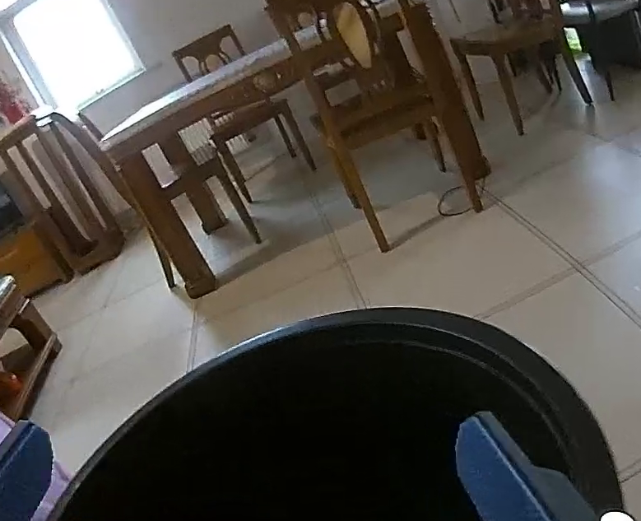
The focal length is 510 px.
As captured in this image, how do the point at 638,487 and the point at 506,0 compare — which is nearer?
the point at 638,487

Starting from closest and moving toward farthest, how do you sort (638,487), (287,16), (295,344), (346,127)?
(295,344)
(638,487)
(287,16)
(346,127)

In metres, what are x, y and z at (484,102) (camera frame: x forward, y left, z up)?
(2.573, -0.904, 0.854)

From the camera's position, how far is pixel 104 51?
9.687ft

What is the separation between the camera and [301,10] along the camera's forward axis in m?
1.364

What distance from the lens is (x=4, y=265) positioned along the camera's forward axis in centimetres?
293.6

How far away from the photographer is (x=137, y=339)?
1.953 m

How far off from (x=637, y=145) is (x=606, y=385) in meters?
1.152

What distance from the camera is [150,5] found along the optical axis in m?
2.813

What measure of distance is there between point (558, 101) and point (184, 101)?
1.743 meters

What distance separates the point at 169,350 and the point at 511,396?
5.642 feet

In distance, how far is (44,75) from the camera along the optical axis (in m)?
2.951

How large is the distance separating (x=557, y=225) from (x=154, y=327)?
5.111 ft

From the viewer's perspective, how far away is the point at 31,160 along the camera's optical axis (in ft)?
9.420

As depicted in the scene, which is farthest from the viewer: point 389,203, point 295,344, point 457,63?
point 457,63

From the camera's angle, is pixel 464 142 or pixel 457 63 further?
pixel 457 63

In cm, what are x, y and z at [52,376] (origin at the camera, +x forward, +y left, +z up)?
(200.8, 119.3, -51.8)

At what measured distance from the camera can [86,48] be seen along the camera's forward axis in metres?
2.926

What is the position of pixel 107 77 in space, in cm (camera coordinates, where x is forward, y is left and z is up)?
(303.2, 138.9, 124.5)

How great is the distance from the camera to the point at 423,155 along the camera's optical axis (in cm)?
229.1

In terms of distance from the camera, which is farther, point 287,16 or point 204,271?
point 204,271

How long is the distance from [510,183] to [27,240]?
2.835 metres

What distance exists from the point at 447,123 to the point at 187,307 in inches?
48.52
